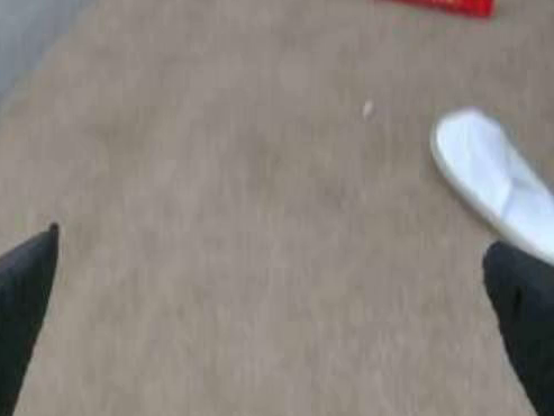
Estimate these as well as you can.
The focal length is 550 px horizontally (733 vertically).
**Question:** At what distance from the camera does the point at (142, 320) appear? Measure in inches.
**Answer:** About 24 in

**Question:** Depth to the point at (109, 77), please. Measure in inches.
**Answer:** About 40 in

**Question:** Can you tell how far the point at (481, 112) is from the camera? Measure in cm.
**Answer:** About 84 cm

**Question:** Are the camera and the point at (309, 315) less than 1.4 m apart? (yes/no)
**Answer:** Yes

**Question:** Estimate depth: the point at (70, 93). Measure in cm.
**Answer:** About 99 cm

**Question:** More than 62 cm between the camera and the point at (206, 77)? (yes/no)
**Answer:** Yes

